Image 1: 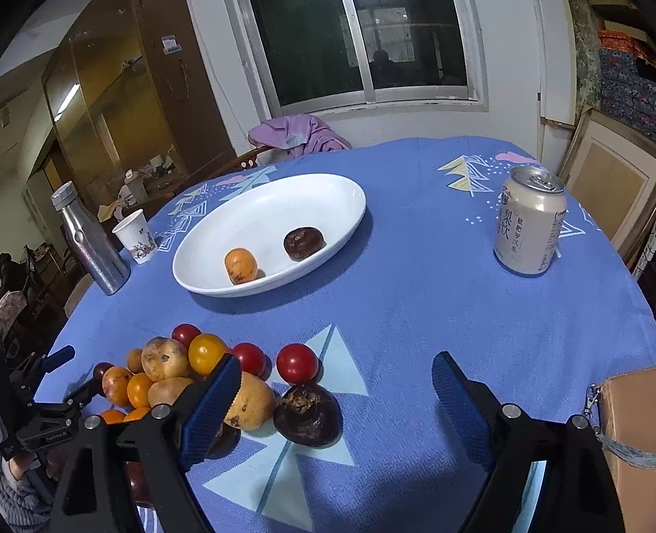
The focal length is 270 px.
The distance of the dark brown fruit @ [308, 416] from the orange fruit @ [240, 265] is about sixteen centimetres.
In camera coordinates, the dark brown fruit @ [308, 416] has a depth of fifteen centimetres.
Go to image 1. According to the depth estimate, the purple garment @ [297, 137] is one hundred four centimetres from the camera.
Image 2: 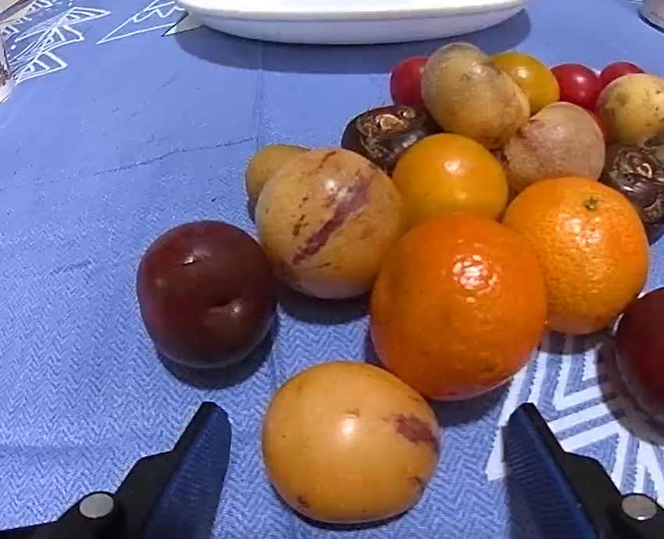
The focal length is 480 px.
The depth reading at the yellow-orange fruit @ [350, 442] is nine centimetres.
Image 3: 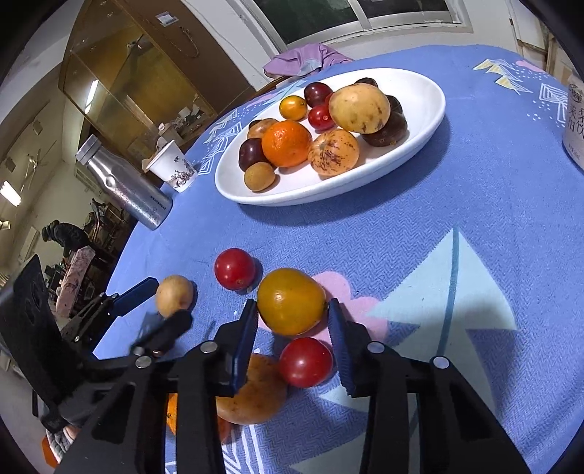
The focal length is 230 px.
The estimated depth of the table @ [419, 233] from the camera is twelve centimetres.
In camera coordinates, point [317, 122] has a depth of twenty-one centimetres.
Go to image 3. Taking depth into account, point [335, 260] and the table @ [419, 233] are six centimetres apart.
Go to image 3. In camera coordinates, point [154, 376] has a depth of six centimetres.
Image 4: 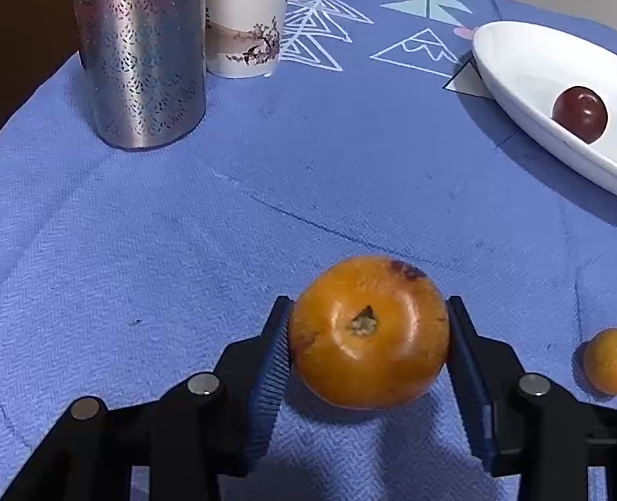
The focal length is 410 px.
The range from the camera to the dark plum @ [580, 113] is twenty centimetres.
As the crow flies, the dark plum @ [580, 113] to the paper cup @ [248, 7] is twenty-two centimetres.
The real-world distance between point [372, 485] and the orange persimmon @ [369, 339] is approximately six centimetres.
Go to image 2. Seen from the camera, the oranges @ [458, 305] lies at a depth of ten centimetres.
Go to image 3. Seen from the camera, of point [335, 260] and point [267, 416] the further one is point [335, 260].
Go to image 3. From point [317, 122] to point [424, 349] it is twenty-two centimetres.
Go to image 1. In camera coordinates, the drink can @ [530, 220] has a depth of eighteen centimetres.
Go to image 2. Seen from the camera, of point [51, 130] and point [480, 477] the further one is point [51, 130].
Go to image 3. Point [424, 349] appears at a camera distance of nine centimetres.
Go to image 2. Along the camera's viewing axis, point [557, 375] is thirteen centimetres out.
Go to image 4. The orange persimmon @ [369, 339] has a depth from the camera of ten centimetres.
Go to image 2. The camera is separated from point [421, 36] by twenty-three centimetres.
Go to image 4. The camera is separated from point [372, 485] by twelve centimetres.
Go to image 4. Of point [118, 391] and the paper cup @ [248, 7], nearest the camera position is point [118, 391].
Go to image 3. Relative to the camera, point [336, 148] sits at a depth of fourteen centimetres.
